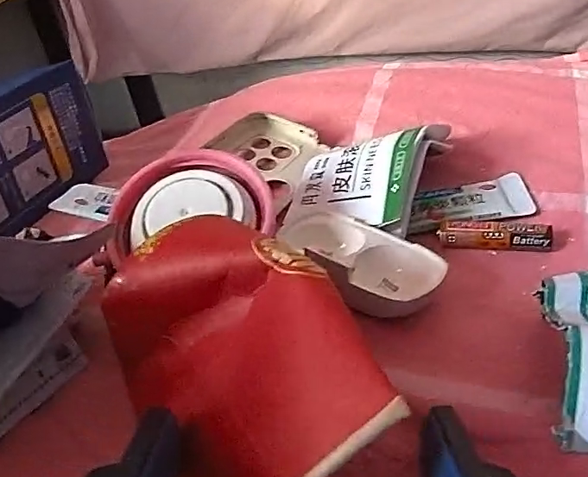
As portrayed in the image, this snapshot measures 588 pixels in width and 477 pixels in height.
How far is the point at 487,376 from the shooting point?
0.126 metres

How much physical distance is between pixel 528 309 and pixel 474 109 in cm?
12.2

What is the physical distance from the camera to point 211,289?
0.122m

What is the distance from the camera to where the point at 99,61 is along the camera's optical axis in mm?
1184

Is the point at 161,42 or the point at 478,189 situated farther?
the point at 161,42

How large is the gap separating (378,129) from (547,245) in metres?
0.102

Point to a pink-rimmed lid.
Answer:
[192,205]

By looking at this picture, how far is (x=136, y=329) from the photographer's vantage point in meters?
0.126

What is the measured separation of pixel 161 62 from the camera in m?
1.260

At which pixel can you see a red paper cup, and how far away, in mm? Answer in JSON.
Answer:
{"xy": [252, 361], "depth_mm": 110}

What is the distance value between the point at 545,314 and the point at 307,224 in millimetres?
84

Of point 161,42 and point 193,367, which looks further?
point 161,42

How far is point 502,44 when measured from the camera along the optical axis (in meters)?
0.968

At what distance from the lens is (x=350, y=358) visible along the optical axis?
0.103 metres

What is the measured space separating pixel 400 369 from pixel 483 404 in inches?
0.97

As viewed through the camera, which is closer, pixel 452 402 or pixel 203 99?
pixel 452 402

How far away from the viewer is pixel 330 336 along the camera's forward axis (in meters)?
0.106

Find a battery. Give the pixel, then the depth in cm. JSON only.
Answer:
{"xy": [493, 235], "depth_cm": 17.0}

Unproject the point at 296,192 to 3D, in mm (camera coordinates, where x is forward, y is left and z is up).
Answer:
(201, -1, 17)

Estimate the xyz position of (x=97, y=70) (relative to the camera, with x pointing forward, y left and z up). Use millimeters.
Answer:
(1185, 475, 418)
